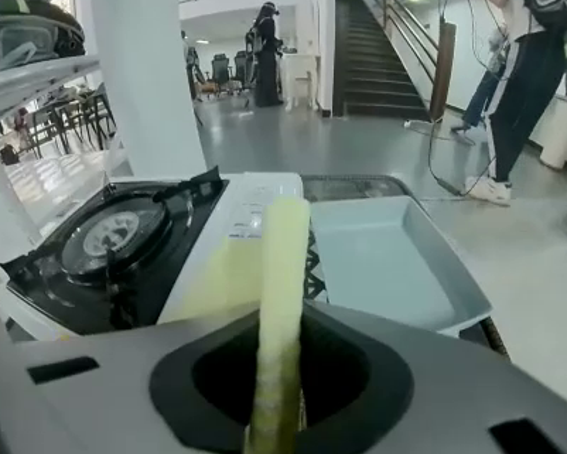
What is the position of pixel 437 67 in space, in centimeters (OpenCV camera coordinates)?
(192.0, -192.6, 182.8)

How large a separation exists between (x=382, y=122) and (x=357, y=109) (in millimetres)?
377

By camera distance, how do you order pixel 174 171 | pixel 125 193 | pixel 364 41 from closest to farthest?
pixel 125 193 < pixel 174 171 < pixel 364 41

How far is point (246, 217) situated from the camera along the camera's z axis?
20.5 centimetres

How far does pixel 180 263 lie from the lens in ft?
0.55

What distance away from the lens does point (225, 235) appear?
18.8 centimetres

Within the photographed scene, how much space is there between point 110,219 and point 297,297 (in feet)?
0.80

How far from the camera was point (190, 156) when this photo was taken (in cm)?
86.4

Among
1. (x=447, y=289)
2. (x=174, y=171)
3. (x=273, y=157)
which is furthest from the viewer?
(x=273, y=157)

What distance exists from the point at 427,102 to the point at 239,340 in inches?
136.87

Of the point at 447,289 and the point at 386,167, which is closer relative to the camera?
the point at 447,289

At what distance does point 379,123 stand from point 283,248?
2.65 meters

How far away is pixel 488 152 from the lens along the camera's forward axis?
5.340 feet

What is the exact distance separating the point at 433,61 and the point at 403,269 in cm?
339.6

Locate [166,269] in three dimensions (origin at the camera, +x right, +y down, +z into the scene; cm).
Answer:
(-9.5, 3.6, 16.3)

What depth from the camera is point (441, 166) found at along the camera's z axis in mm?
1494

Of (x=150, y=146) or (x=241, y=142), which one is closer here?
(x=150, y=146)

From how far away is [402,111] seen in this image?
2.32 meters

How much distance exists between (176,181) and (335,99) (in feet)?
8.26

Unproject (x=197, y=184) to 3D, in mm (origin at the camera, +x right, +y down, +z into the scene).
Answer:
(-104, -49, 244)

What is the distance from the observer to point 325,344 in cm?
7.6

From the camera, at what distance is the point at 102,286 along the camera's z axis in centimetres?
15.0

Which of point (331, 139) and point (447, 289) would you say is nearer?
point (447, 289)
